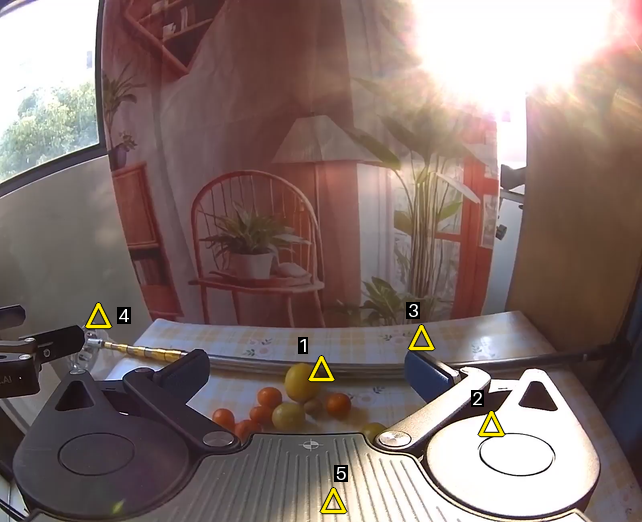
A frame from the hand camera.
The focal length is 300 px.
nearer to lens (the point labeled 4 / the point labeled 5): The point labeled 5.
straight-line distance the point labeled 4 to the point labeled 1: 1222 mm.
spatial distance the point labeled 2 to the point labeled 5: 43 mm.
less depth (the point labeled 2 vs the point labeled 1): The point labeled 2.
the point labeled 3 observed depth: 569 mm.
